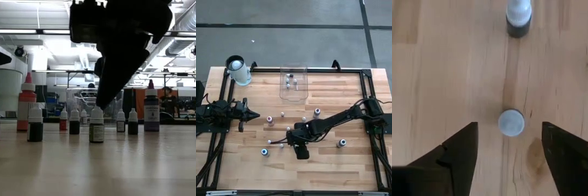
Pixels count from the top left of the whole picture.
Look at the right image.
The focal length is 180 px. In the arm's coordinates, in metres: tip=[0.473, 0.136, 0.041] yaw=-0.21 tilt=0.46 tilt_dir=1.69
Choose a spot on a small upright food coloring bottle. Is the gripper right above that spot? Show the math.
Small upright food coloring bottle: at (511, 122)
Going straight down, the gripper lands at: (510, 128)
Gap right in the picture: about 0.000 m
Gap up in the picture: about 0.003 m
Picture right, in the arm's axes = (cos(yaw), sin(yaw)) = (cos(-0.21), sin(-0.21)) = (0.978, -0.208)
Picture up, in the arm's axes = (-sin(yaw), cos(yaw)) = (0.208, 0.978)
Move = gap right * picture right + gap up * picture up = 0.000 * (0.978, -0.208) + 0.003 * (0.208, 0.978) = (0.001, 0.003) m
Goal = tip + move = (0.473, 0.136) + (0.001, 0.003) = (0.474, 0.139) m
Length of the move = sqrt(0.001^2 + 0.003^2) = 0.003 m
Lined up (within 0.02 m)? 0.003 < 0.02, so yes
